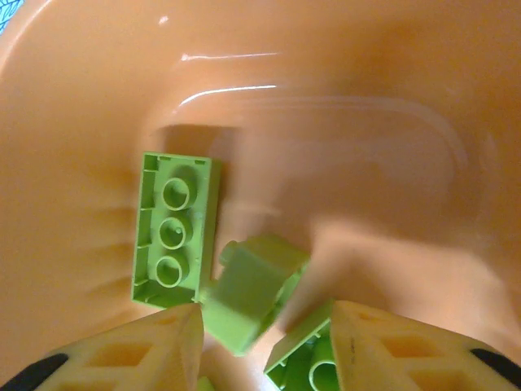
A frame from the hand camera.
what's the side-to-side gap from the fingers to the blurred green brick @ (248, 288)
0.6 centimetres left
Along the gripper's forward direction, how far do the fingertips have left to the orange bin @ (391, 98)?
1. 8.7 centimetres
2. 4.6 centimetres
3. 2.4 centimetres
2. 4.6 centimetres
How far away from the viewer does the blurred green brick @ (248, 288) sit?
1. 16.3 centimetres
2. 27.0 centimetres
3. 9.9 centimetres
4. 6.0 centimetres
3. 9.9 centimetres
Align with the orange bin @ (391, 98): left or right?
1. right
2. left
1. right
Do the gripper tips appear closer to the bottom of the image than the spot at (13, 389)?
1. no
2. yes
1. no
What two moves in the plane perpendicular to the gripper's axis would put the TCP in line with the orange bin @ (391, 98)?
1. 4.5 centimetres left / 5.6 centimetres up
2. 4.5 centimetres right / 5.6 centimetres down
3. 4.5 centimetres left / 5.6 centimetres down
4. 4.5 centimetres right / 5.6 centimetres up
4. 4.5 centimetres right / 5.6 centimetres up
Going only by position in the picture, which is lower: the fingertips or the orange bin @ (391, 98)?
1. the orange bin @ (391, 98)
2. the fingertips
2. the fingertips
